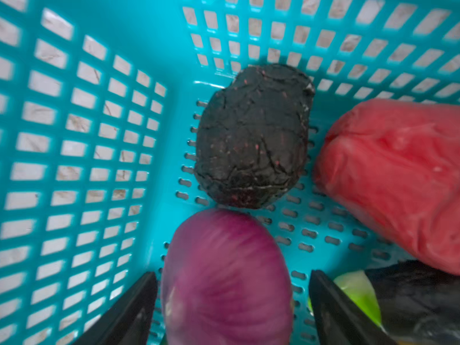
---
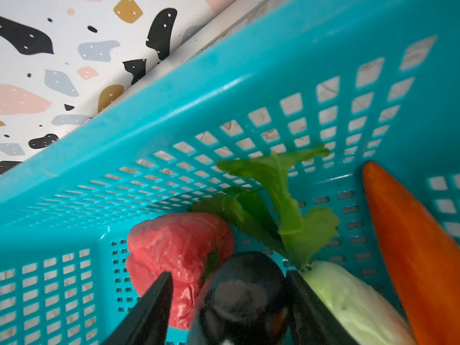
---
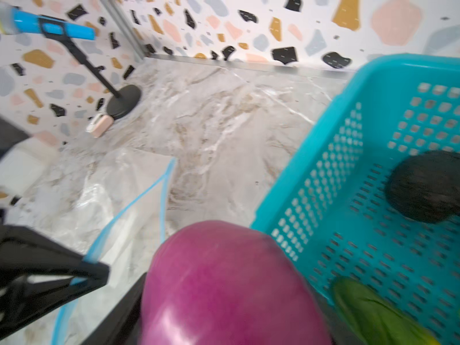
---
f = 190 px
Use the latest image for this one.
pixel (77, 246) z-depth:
35.8 centimetres.
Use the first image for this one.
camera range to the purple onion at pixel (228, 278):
7.6 centimetres.
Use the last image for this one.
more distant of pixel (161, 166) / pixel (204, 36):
Pixel (204, 36).
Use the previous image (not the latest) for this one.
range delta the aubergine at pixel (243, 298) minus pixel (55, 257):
-10.9 centimetres.
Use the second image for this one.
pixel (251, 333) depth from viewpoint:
7.2 centimetres.
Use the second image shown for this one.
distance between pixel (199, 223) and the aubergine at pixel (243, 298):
5.7 centimetres.
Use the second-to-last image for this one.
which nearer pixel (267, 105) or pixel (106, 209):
Pixel (267, 105).
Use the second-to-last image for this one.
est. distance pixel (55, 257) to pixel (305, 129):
24.5 centimetres.
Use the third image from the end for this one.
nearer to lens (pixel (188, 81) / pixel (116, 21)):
Pixel (116, 21).
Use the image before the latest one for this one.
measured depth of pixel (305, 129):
7.6 centimetres.
